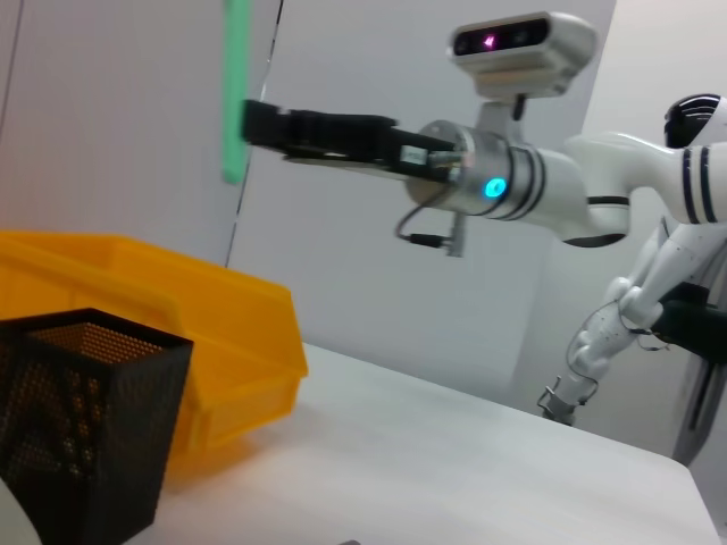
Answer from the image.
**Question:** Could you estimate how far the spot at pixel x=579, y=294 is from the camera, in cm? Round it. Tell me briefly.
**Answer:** The spot at pixel x=579, y=294 sits 248cm from the camera.

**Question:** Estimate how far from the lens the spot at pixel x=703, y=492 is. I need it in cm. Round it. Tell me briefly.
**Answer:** The range from the camera to the spot at pixel x=703, y=492 is 187cm.

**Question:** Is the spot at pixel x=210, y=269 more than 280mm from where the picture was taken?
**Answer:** yes

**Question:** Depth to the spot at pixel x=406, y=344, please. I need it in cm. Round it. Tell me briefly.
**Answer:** The camera is separated from the spot at pixel x=406, y=344 by 89cm.

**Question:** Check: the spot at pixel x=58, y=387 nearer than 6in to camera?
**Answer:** no

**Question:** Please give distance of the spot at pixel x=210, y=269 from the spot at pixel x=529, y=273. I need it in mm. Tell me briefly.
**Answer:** Between the spot at pixel x=210, y=269 and the spot at pixel x=529, y=273, the distance is 428mm.

